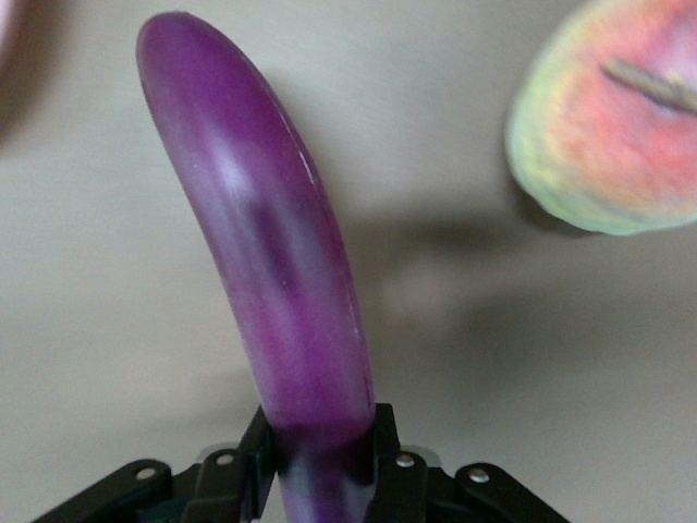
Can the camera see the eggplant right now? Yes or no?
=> Yes.
